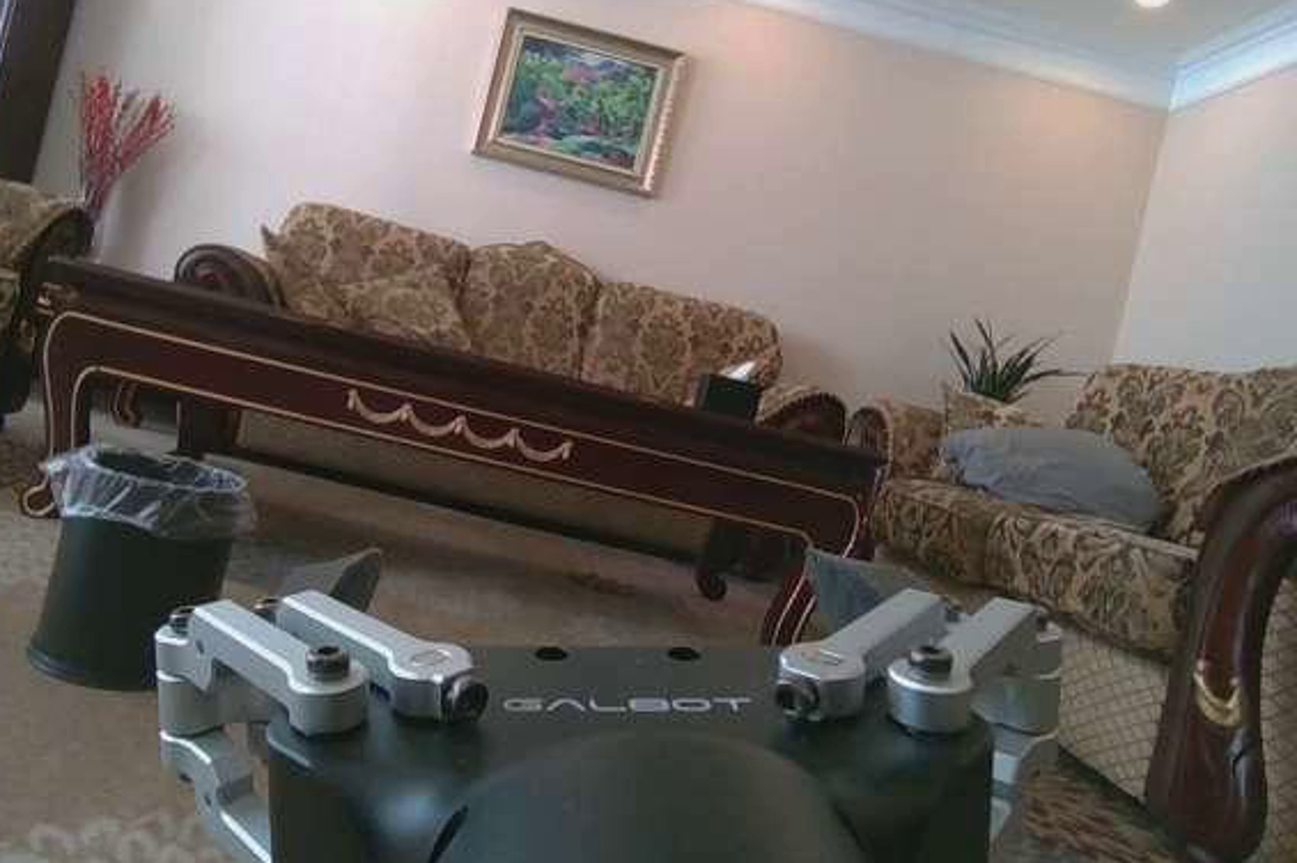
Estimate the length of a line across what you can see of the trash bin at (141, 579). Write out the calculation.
Real size: about 32.9 cm
Endpoints: (130, 689), (154, 456)
Size in the image = sqrt((154 - 130)^2 + (689 - 456)^2) = 234 px
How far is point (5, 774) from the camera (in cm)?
86.8
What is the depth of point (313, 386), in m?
1.768
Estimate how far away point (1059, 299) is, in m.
3.954
